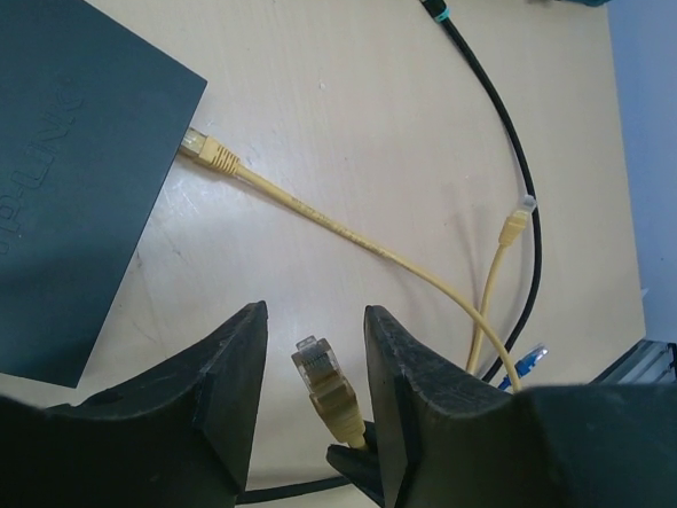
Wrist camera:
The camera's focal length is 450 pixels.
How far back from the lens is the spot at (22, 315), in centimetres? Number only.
17.7
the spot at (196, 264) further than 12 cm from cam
yes
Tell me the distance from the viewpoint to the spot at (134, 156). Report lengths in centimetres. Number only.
20.4
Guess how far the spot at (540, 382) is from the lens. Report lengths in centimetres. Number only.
44.3
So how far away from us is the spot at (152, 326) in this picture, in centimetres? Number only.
23.0
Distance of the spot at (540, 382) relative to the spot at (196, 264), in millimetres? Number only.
363
